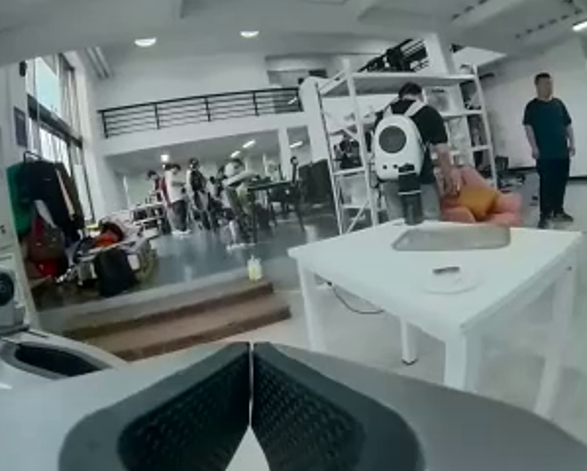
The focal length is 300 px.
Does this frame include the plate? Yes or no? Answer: yes
